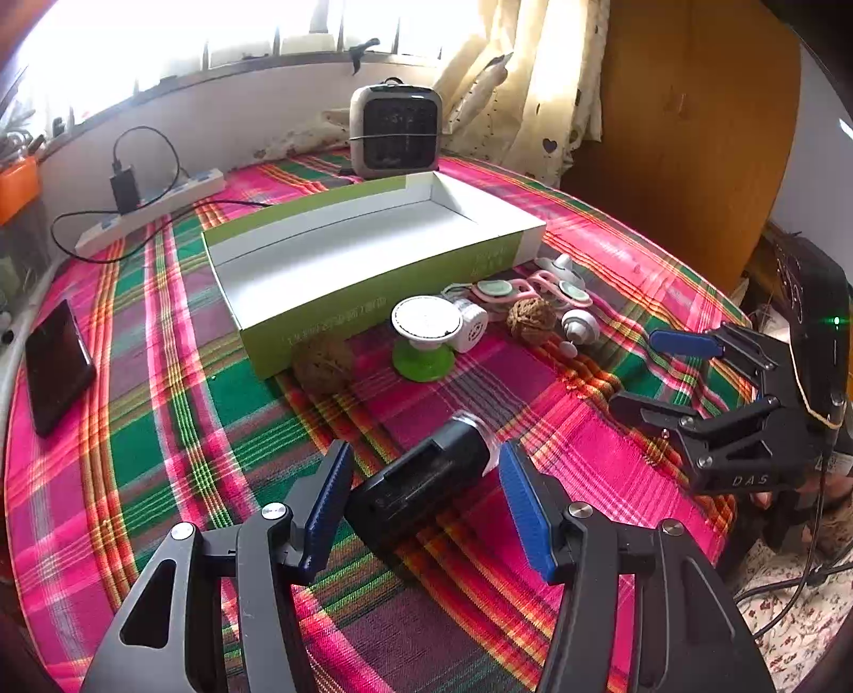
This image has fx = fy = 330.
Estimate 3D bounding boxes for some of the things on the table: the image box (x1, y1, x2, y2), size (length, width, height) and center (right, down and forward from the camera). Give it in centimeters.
green and white stand: [391, 295, 463, 382], [3.1, 2.8, 3.1], [-0.1, -0.2, 16.6] cm

